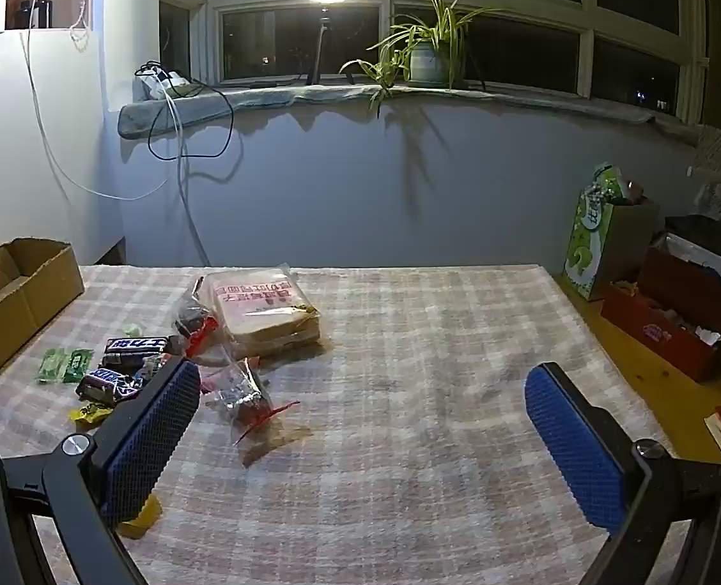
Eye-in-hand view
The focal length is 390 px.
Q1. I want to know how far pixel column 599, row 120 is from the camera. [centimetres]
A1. 73.7

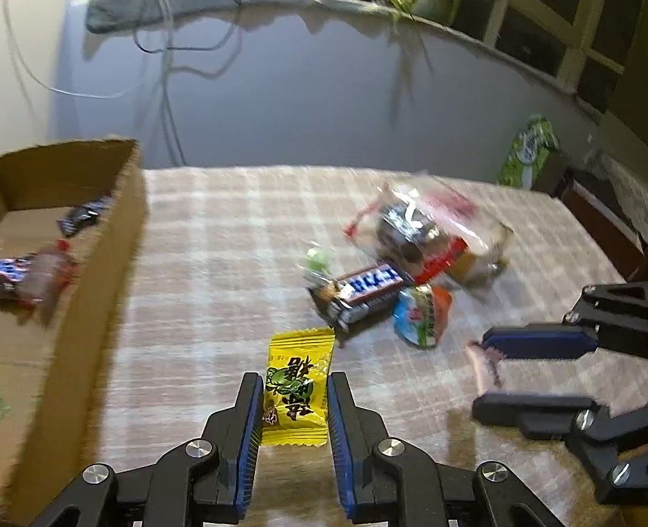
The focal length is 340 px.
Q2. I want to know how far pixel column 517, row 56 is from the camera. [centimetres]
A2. 132.5

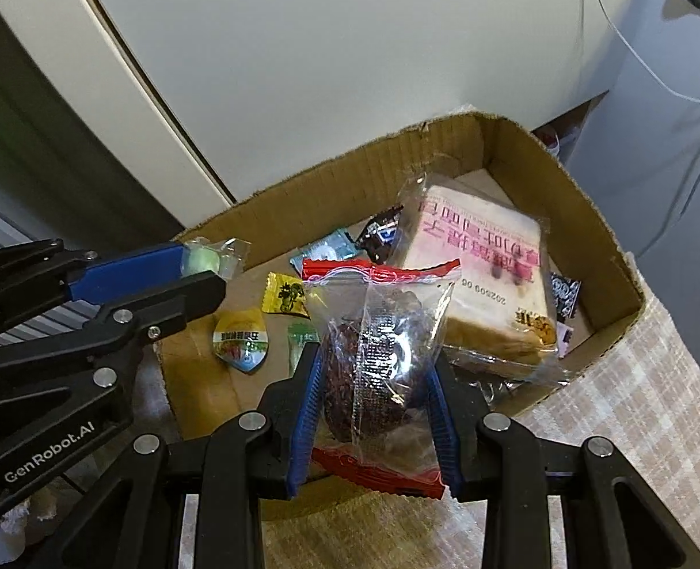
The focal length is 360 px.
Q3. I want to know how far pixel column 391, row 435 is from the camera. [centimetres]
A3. 9.9

